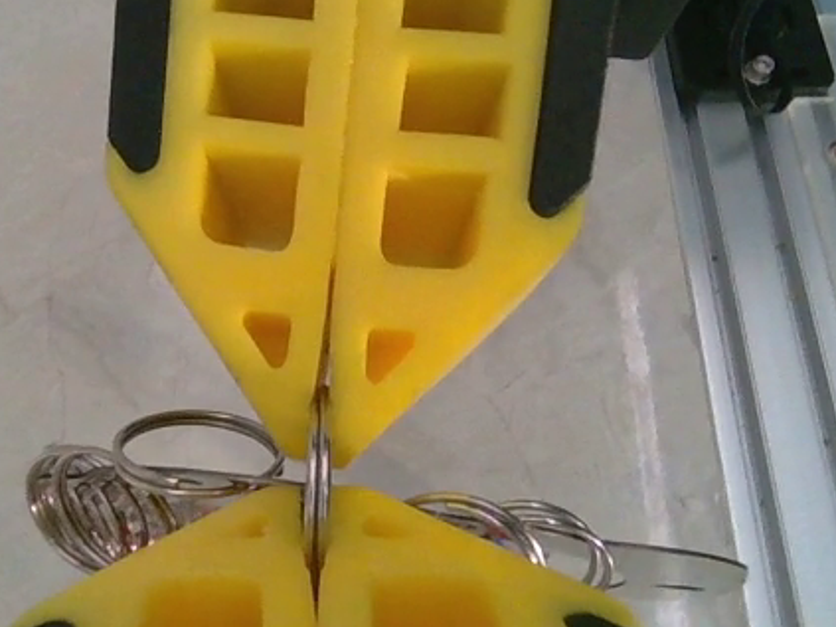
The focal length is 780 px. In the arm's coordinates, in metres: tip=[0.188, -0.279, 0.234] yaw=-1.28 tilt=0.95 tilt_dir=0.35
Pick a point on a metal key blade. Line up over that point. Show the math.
Metal key blade: pixel (676, 564)
Where the gripper would land: (363, 614)
Offset right in the image: about 0.116 m
Offset up in the image: about 0.014 m
Image right, in the arm's axes = (cos(yaw), sin(yaw)) = (cos(-1.28), sin(-1.28)) = (0.287, -0.958)
Image up, in the arm's axes = (-sin(yaw), cos(yaw)) = (0.958, 0.287)
Move = offset right * image right + offset up * image up = 0.116 * (0.287, -0.958) + 0.014 * (0.958, 0.287) = (0.047, -0.107) m
Goal = tip + move = (0.188, -0.279) + (0.047, -0.107) = (0.235, -0.386) m
Distance to move = sqrt(0.047^2 + (-0.107)^2) = 0.117 m
Lined up to begin with (within 0.02 m)? 0.117 >= 0.02, so no
